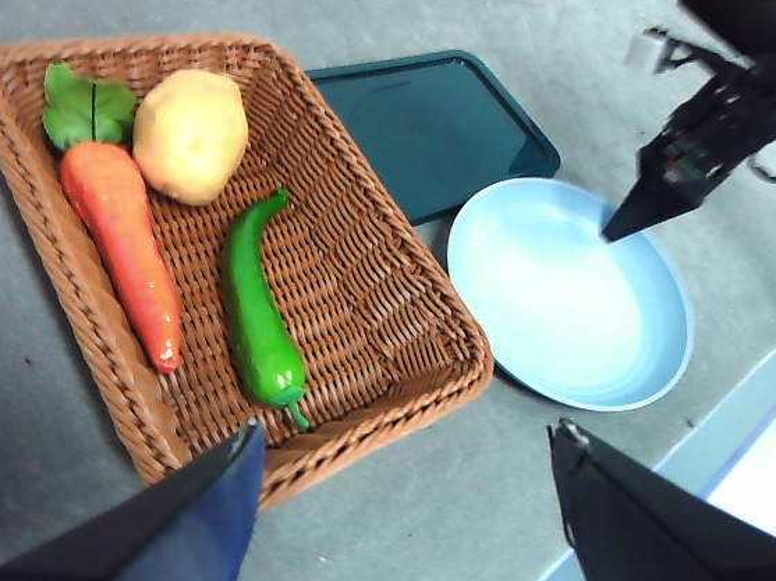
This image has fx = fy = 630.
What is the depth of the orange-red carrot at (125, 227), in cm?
34.2
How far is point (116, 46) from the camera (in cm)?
36.6
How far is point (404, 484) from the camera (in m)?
0.362
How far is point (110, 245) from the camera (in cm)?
32.6
